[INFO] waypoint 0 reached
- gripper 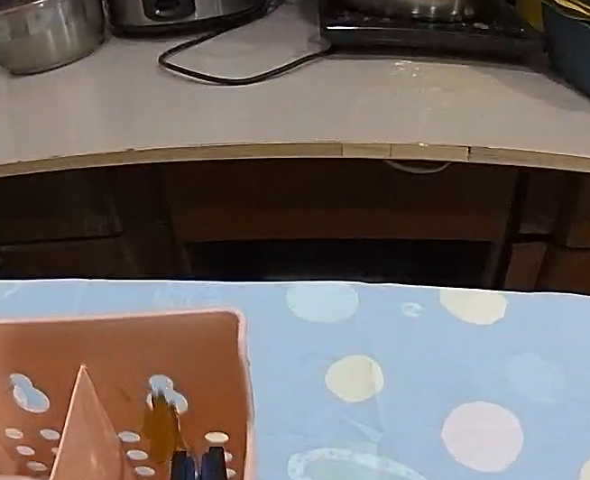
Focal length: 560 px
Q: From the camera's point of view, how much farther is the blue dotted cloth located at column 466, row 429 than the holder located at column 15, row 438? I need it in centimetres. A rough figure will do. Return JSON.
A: {"answer_cm": 9}
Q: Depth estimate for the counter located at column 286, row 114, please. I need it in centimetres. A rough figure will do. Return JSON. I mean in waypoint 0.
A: {"answer_cm": 54}
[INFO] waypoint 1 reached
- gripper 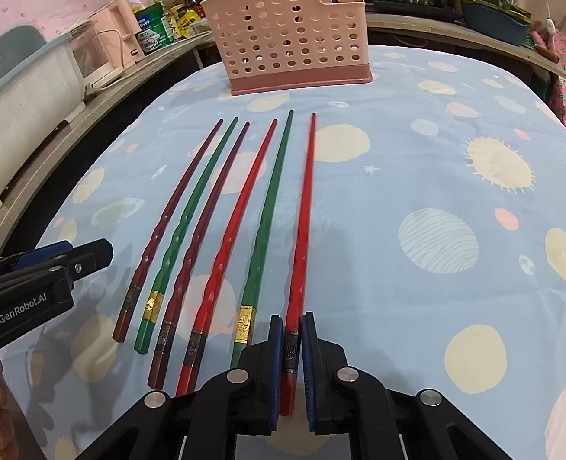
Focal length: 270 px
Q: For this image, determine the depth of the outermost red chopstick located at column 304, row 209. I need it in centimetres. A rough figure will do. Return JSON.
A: {"answer_cm": 17}
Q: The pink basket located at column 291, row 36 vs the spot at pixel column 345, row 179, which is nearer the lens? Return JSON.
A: {"answer": "spot at pixel column 345, row 179"}
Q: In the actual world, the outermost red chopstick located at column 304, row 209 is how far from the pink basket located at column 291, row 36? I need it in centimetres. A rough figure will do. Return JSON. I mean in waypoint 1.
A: {"answer_cm": 23}
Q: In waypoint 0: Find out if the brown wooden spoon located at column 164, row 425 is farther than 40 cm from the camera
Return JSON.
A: {"answer": false}
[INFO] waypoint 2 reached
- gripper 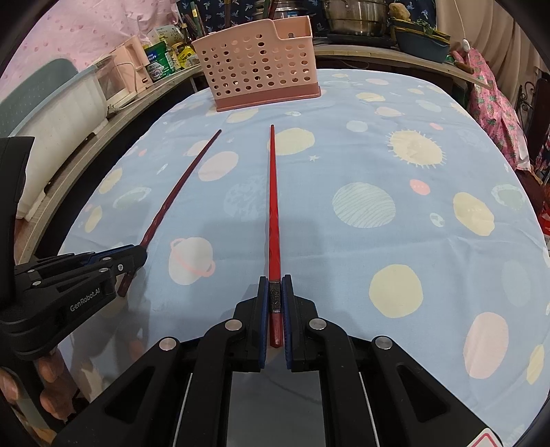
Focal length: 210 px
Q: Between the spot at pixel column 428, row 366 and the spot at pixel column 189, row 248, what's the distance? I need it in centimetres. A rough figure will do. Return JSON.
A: {"answer_cm": 19}
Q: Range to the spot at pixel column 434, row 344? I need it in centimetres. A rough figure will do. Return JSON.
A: {"answer_cm": 8}
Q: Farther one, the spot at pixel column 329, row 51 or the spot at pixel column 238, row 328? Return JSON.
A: {"answer": "spot at pixel column 329, row 51"}
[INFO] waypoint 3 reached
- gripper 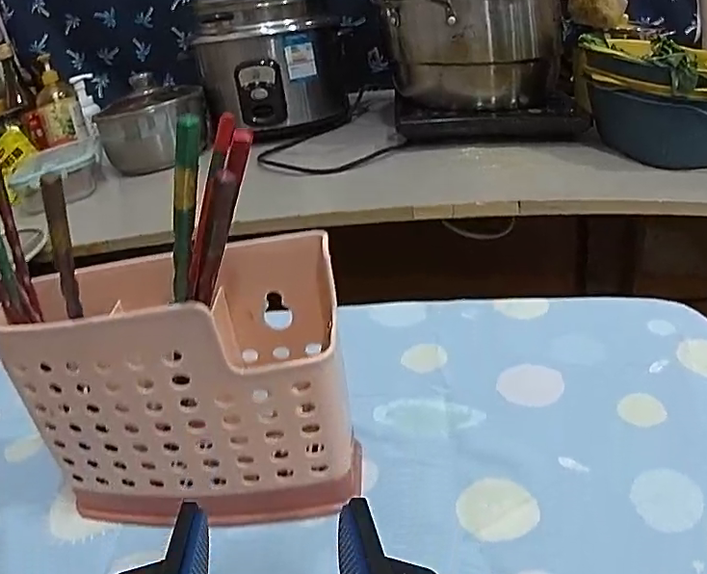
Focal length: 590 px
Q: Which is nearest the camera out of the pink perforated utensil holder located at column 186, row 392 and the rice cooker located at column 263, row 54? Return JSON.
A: {"answer": "pink perforated utensil holder"}
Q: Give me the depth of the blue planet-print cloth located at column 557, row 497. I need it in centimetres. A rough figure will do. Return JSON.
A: {"answer_cm": 31}
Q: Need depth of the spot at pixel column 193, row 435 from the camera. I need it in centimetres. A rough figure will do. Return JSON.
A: {"answer_cm": 30}
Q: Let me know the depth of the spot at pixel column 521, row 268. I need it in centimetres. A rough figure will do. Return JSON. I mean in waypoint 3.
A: {"answer_cm": 78}
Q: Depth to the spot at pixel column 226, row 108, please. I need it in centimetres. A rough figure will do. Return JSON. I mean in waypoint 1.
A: {"answer_cm": 30}
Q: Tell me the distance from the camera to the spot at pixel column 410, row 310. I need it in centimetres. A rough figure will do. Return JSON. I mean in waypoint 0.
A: {"answer_cm": 37}
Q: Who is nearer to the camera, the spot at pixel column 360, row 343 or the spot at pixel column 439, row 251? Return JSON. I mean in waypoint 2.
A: {"answer": "spot at pixel column 360, row 343"}
